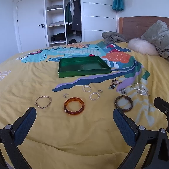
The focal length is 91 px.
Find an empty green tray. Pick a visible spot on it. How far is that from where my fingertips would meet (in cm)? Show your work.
Where the fingertips would meet: at (74, 104), depth ≈ 13.1 cm
Empty green tray: at (84, 72), depth ≈ 48.4 cm
Ahead = object depth - fingertip depth = 48.4 - 13.1 = 35.3 cm
Right of the fingertips ≈ 5.3 cm
Down from the fingertips ≈ -8.1 cm
Straight-line distance = sqrt(ahead^2 + right^2 + down^2) = sqrt(35.3^2 + 5.3^2 + (-8.1)^2) = 36.6 cm
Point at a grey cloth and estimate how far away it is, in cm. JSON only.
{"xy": [113, 38], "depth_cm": 89.8}
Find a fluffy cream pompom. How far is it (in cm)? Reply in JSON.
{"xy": [141, 47], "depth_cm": 50.4}
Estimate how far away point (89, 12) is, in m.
1.340
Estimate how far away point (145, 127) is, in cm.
19.9
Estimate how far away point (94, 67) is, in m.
0.581
